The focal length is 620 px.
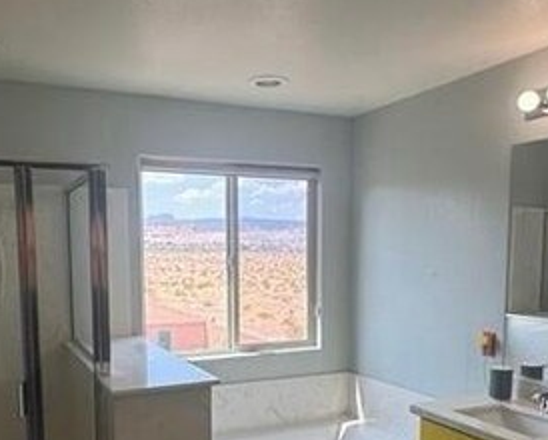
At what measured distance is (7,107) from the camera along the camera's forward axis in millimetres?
3503

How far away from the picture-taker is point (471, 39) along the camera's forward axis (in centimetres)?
259

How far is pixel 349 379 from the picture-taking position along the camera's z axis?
413 centimetres

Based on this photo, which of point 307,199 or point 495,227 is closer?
point 495,227

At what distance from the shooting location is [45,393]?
271cm

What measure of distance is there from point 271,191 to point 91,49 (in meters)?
1.53

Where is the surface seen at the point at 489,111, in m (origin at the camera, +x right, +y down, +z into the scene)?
(1.06, -0.52, 2.97)

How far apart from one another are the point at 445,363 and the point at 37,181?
7.09ft

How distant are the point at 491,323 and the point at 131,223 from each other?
81.8 inches

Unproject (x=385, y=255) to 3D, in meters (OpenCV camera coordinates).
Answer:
(0.70, 0.23, 3.81)

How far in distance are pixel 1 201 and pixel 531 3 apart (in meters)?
2.41

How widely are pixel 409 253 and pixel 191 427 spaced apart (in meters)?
1.76

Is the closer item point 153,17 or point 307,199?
point 153,17

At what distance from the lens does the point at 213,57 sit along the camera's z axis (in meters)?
2.97

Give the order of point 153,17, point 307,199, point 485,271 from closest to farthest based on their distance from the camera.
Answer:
point 153,17, point 485,271, point 307,199

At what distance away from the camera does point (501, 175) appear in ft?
9.41

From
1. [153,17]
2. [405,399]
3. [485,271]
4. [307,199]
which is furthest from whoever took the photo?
[307,199]

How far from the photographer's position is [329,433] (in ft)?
12.6

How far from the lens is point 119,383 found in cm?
237

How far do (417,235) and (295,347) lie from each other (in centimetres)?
119

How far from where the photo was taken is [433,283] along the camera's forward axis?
11.0ft

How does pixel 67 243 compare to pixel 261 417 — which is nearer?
pixel 67 243

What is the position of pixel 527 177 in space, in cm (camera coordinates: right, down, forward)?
(119, -20, 280)
